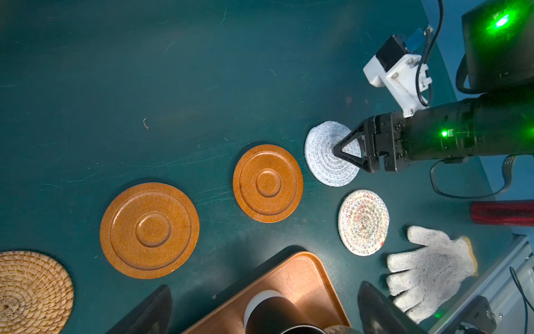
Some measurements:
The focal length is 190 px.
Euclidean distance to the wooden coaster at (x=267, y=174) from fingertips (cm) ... 19.6
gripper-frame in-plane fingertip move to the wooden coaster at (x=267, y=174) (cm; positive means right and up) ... (0.9, -2.9)
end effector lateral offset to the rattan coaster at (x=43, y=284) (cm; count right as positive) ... -23.7
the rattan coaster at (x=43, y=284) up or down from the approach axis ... down
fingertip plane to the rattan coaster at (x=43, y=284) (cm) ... 7.6
